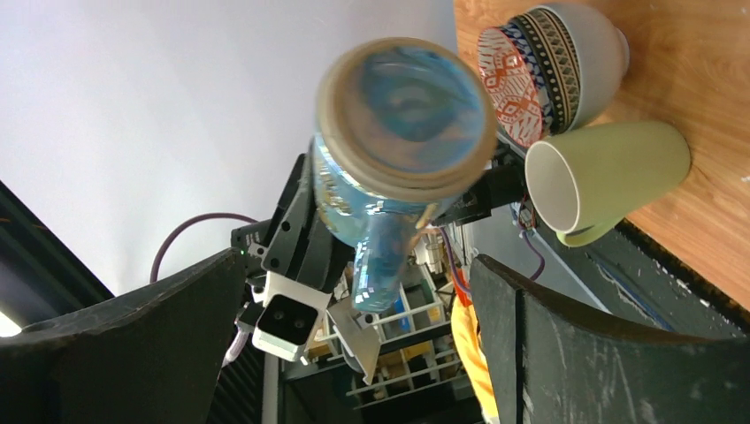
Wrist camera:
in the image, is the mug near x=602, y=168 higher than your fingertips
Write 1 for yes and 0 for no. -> 1.
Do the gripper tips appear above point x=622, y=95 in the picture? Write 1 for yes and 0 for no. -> 0.
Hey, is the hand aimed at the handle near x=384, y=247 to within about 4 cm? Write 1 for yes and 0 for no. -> 1
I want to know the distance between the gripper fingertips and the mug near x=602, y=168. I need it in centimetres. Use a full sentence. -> The mug near x=602, y=168 is located 22.8 cm from the end effector's fingertips.
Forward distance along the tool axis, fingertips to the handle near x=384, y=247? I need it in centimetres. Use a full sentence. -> The fingertips would come level with the handle near x=384, y=247 after a forward move of 1.3 cm.
